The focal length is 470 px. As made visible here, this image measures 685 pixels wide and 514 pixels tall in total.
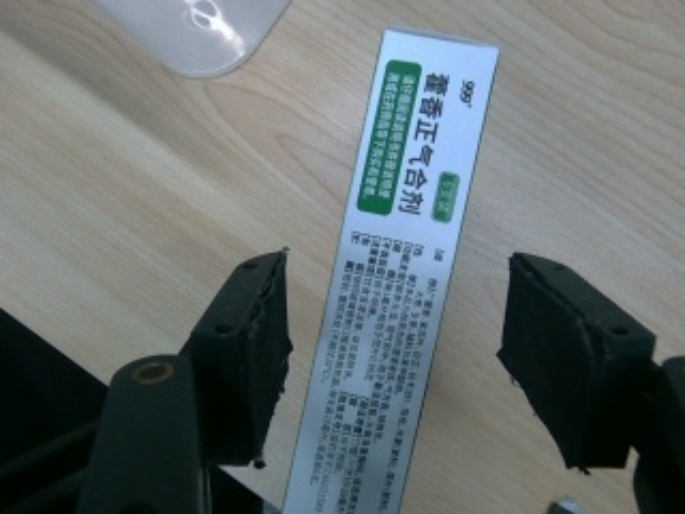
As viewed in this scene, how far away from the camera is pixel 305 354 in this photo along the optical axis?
0.665 feet

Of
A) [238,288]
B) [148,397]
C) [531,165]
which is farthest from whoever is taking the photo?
[531,165]

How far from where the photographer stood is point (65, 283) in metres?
0.21

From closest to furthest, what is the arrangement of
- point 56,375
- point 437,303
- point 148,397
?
point 148,397, point 437,303, point 56,375

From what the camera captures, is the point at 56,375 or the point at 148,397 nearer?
the point at 148,397

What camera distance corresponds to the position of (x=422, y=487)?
19.9cm

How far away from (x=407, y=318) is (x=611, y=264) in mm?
133

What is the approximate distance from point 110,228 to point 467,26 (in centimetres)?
17.9

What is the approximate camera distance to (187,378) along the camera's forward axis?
68mm

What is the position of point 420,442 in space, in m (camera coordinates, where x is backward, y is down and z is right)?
(-0.199, 0.080, 0.034)

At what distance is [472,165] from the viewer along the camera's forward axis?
10.7cm

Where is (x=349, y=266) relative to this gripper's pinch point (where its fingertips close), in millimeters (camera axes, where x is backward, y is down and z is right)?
(4, -4, -10)

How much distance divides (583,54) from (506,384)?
145 mm

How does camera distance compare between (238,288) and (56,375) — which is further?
(56,375)

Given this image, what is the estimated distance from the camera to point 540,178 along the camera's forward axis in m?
0.20

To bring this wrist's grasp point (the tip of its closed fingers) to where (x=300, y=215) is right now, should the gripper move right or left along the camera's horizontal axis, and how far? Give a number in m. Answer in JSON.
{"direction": "left", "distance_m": 0.030}

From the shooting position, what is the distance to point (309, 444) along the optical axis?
0.11 meters

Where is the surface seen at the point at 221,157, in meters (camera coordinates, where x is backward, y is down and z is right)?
(-0.204, -0.043, -0.053)

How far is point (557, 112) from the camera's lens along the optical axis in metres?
0.20

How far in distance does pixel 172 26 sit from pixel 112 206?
0.272ft

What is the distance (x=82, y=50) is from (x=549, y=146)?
208 mm

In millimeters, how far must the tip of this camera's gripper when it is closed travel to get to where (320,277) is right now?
93

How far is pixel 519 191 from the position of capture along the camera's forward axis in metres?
0.20

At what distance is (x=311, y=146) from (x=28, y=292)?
0.14 meters

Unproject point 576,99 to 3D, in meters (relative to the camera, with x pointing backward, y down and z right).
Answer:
(-0.195, -0.067, 0.100)

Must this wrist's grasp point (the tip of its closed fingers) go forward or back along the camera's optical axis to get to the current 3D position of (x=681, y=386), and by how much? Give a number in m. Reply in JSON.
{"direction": "back", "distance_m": 0.050}

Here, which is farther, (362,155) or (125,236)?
(125,236)
